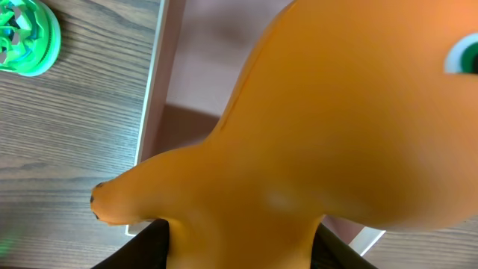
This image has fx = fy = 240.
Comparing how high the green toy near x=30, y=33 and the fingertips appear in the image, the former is higher.
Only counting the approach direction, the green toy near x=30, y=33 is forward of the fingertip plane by 9.0 centimeters.
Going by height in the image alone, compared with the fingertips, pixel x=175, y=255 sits lower.
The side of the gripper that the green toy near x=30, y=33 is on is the left.
